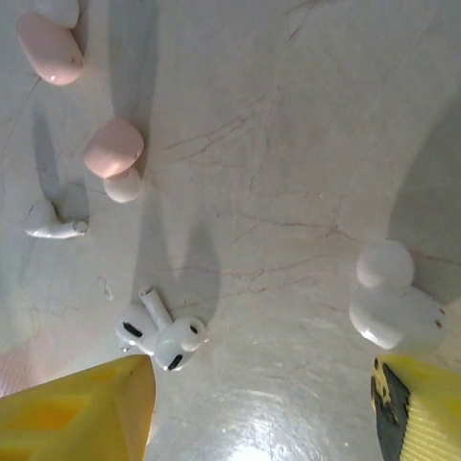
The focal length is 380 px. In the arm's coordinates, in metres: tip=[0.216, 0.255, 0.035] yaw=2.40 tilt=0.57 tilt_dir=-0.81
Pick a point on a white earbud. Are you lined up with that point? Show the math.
White earbud: at (43, 225)
Going straight down, the gripper lands at: (307, 320)
Error right in the image ≈ -0.120 m
Error up in the image ≈ 0.008 m
Image right, in the arm's axes = (cos(yaw), sin(yaw)) = (cos(2.40), sin(2.40)) = (-0.737, 0.675)
Image up, in the arm's axes = (-sin(yaw), cos(yaw)) = (-0.675, -0.737)
Move = error right × image right + error up × image up = -0.120 × (-0.737, 0.675) + 0.008 × (-0.675, -0.737) = (0.083, -0.087) m
New position = tip + move = (0.216, 0.255) + (0.083, -0.087) = (0.299, 0.168) m
Distance to move = √(0.083² + (-0.087)²) = 0.120 m
Lined up (within 0.02 m)? 0.120 ≥ 0.02, so no
